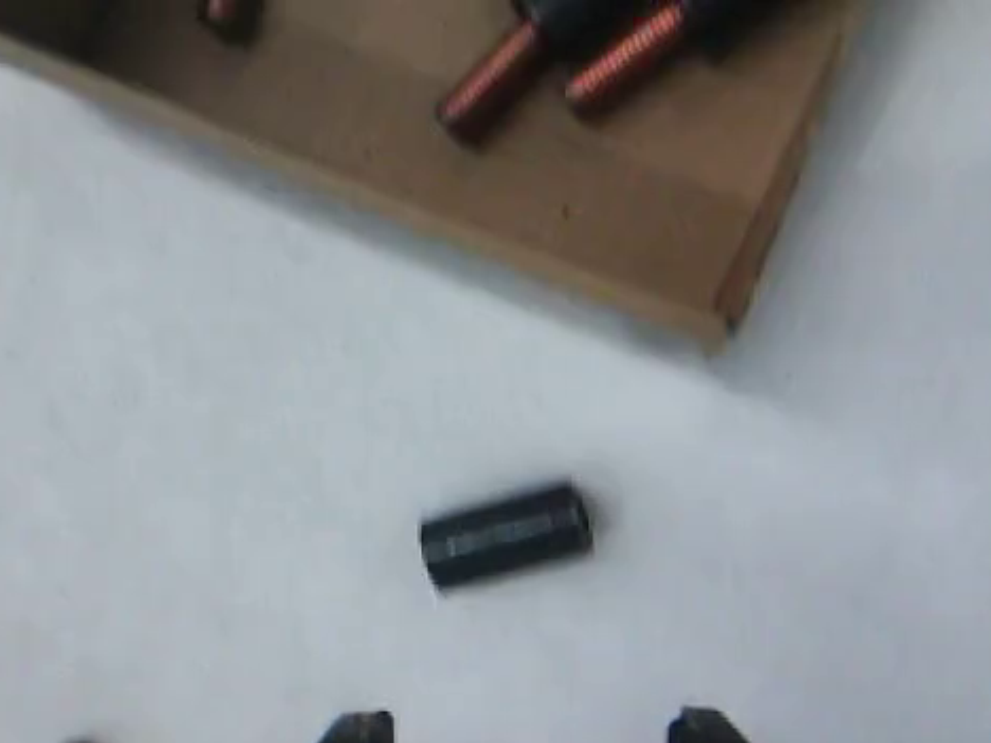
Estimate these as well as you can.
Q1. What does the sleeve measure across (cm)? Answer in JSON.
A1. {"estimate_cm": 1.7}

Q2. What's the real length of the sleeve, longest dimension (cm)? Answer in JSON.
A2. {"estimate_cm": 3.7}

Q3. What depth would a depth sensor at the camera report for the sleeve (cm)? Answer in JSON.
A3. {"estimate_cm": 22.4}

